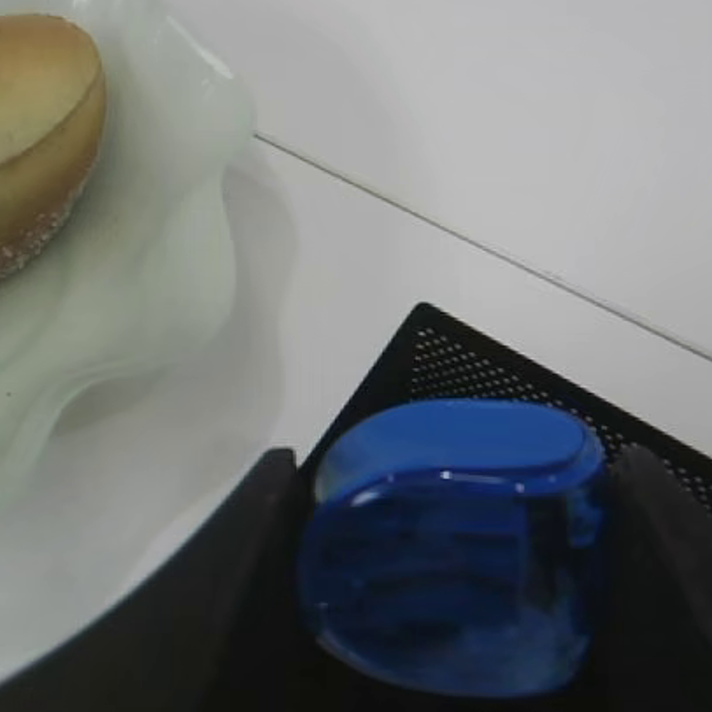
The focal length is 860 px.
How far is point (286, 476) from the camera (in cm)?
10.6
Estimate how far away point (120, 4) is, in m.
0.302
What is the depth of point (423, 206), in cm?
32.1
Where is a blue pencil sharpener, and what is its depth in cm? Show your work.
Position in the image: (451, 569)
Edge pixels: (302, 545), (600, 551)
Span in pixels = sqrt((600 - 302)**2 + (551 - 545)**2) = 298 px
Actual span ~ 3.7 cm
Depth = focal length * actual span / span in pixels = 860 * 3.7 / 298 = 10.7 cm
